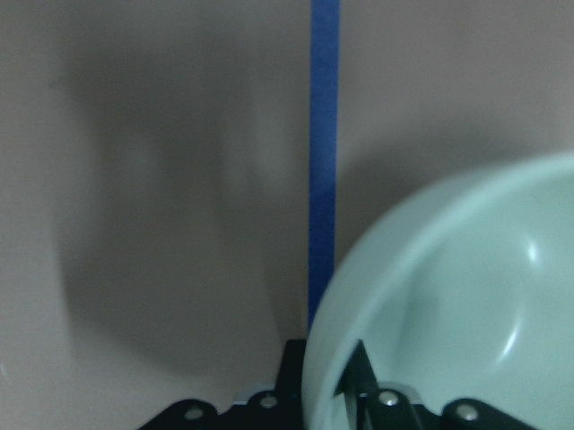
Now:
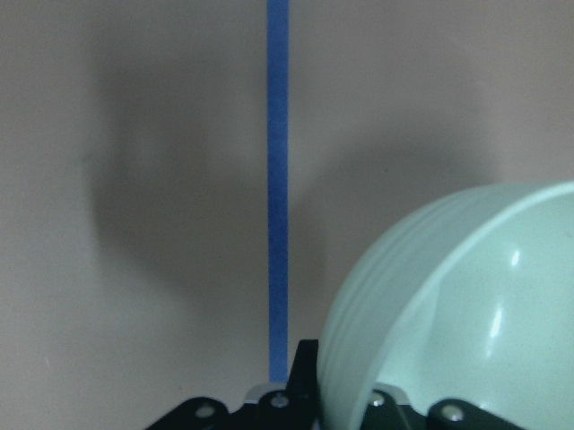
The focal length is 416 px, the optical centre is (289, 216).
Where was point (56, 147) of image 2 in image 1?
[18, 78]
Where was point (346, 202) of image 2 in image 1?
[405, 165]
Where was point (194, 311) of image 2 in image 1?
[206, 306]
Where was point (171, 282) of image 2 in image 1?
[176, 268]
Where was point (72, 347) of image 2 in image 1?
[44, 352]
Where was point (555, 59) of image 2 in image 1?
out of view
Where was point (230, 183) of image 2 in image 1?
[255, 135]
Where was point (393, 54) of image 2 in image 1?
out of view
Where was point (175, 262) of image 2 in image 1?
[181, 240]
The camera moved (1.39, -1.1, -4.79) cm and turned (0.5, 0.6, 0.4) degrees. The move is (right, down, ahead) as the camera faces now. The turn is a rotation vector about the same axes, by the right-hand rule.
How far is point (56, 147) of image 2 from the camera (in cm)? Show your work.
Same point in image 1: (18, 78)
Lens distortion: small
With the camera's turn undone = (18, 78) rotated by (-0.5, -0.6, -0.4) degrees = (12, 83)
Parallax in y = 83 - 147 = -64 px
Pixels from centre = 83 - 216 = -133 px
Depth = (focal length * move down - pixels from centre * move ahead) / parallax = (416 * (-1.1) - (-133) * (-4.79)) / (-64) = (-457.6 - 637.07) / (-64) = -1094.67 / (-64) = 17.1 cm
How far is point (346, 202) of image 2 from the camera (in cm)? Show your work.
Same point in image 1: (405, 165)
Lens distortion: small
With the camera's turn undone = (405, 165) rotated by (-0.5, -0.6, -0.4) degrees = (400, 168)
Parallax in x = 400 - 346 = 54 px
Pixels from centre = 400 - 289 = 111 px
Depth = (focal length * move right - pixels from centre * move ahead) / parallax = (416 * 1.39 - 111 * (-4.79)) / 54 = (578.24 - (-531.69)) / 54 = 1109.93 / 54 = 20.6 cm
